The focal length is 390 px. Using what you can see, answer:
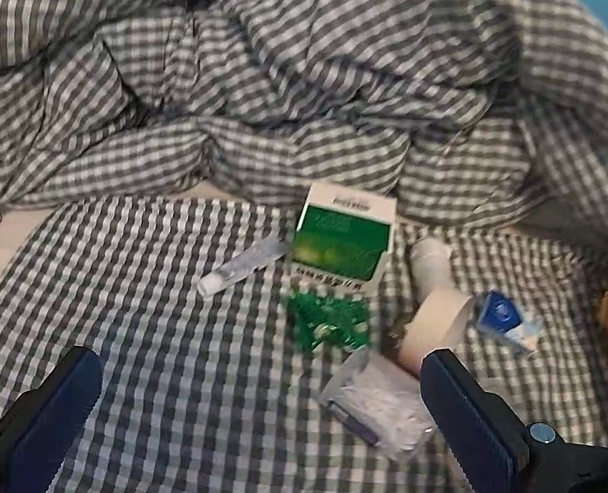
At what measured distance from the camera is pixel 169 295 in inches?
14.78

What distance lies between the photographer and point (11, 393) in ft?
0.843

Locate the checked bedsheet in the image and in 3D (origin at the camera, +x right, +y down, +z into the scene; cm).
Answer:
(162, 438), at (-10.8, 15.4, 26.6)

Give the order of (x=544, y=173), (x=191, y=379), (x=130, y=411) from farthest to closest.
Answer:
(x=544, y=173) > (x=191, y=379) > (x=130, y=411)

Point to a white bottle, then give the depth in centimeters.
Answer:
(431,260), 40.4 centimeters

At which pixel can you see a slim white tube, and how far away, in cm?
(243, 266), 40.2 cm

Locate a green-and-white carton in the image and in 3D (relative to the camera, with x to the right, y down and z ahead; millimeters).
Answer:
[345, 238], at (38, -7, 355)

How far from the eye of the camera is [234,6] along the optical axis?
0.395m

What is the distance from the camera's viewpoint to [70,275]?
1.218 feet

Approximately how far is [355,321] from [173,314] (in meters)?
0.178

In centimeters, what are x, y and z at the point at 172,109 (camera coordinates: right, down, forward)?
(-16.7, -17.9, 46.1)

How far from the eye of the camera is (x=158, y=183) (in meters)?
0.455

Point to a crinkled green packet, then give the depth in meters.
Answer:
(327, 322), 0.340 meters

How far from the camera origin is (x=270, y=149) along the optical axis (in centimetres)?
45.9

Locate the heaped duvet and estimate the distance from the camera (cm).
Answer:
(305, 62), 37.3 cm

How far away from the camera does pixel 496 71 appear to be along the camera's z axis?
1.269ft

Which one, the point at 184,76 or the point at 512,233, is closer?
the point at 184,76

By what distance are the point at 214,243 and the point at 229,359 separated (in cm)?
15.1

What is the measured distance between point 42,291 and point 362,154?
40.1 cm

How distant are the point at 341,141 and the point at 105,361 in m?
0.356

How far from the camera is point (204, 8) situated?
1.409 ft

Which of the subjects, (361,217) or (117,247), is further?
(117,247)

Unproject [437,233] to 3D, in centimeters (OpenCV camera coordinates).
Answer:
(16.9, -1.6, 47.1)
